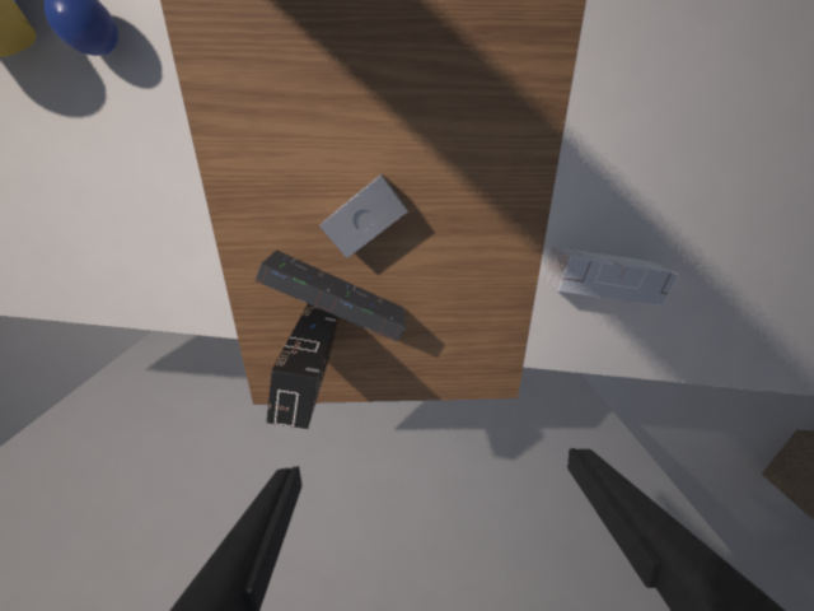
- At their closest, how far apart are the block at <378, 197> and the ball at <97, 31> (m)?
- about 0.198 m
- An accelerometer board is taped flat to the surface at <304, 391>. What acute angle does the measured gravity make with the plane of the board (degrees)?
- about 90 deg
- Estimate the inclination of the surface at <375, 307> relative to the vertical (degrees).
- about 1 deg
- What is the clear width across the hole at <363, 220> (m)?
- about 0.019 m
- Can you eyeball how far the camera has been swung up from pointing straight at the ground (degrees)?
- about 25 deg
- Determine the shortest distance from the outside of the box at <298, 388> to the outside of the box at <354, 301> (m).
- about 0.011 m
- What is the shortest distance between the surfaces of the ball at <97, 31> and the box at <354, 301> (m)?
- about 0.188 m
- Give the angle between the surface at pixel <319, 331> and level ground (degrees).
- about 90 deg
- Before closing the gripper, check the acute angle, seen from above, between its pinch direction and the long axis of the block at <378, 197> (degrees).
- about 34 deg
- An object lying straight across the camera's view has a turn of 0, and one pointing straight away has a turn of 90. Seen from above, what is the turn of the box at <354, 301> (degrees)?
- about 27 deg
